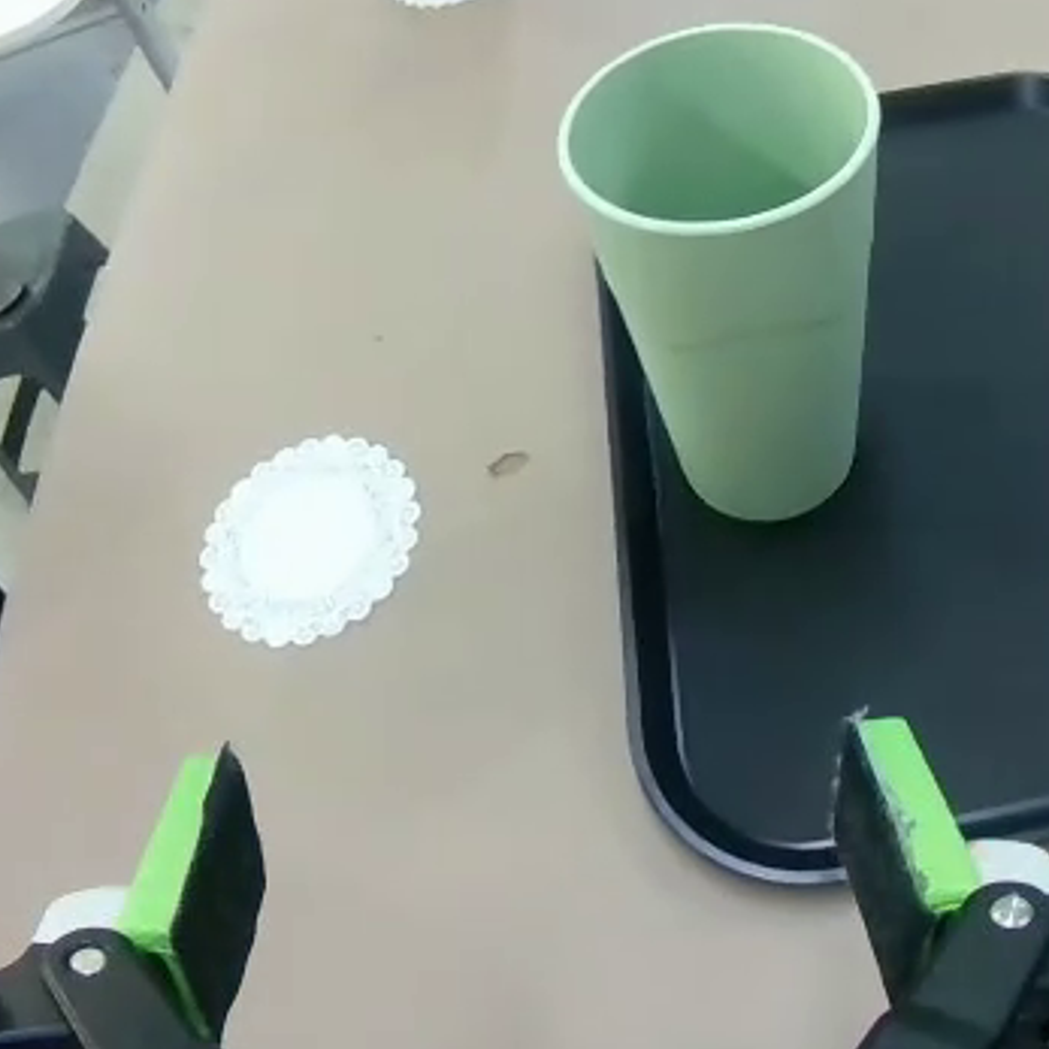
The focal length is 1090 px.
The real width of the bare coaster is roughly 10 centimeters.
